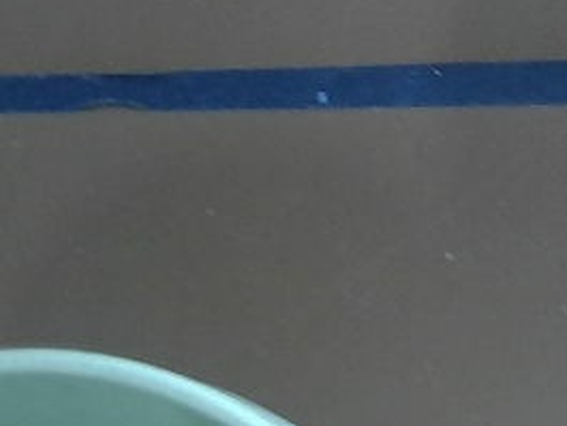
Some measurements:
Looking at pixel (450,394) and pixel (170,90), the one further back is pixel (170,90).
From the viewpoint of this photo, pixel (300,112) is nine inches away.
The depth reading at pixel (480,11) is nine inches.
